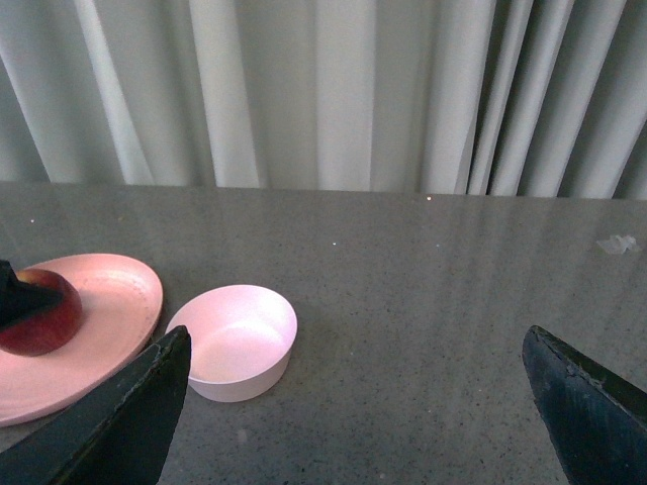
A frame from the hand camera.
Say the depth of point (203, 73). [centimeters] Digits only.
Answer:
61.5
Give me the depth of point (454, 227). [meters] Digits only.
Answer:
0.608
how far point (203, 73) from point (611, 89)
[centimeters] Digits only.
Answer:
60.7
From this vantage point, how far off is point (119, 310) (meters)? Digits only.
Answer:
0.450
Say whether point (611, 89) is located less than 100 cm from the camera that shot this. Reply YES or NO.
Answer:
YES
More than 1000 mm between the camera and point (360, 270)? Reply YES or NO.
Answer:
NO
